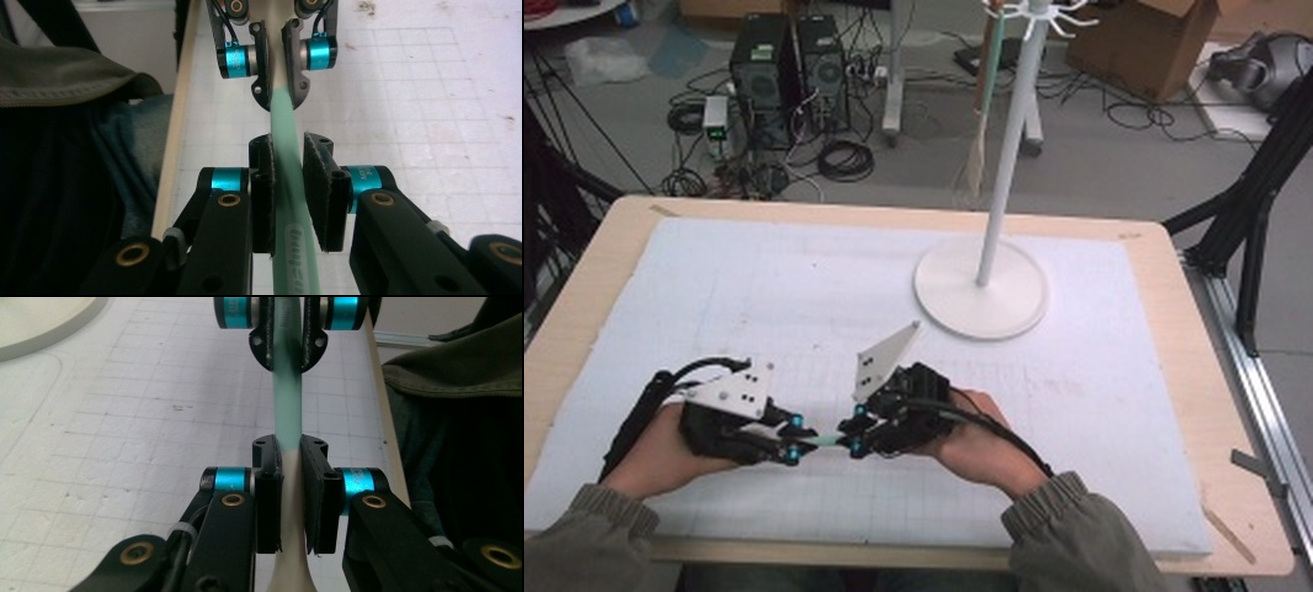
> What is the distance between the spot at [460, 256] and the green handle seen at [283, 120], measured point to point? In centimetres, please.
About 6.5 cm
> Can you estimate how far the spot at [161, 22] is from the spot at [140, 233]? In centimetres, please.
About 118.8 cm
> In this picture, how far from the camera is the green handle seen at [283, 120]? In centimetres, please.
About 10.1 cm
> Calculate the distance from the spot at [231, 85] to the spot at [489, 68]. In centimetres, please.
About 22.1 cm
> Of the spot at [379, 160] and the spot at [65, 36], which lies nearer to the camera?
The spot at [379, 160]
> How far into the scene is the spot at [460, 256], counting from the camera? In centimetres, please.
About 5.6 cm
